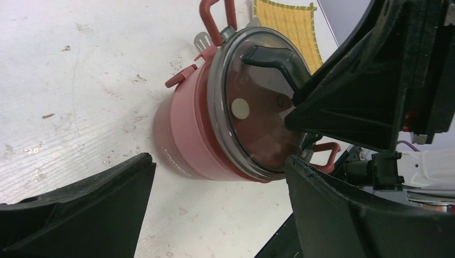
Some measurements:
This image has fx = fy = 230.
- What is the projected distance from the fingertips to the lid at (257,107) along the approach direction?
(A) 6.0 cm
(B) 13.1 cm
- A
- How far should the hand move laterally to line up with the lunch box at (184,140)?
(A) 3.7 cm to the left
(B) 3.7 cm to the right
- A
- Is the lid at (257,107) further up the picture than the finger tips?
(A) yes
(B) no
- A
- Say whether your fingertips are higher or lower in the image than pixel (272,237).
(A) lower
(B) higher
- B
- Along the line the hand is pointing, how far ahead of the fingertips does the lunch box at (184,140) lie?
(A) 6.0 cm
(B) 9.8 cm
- A
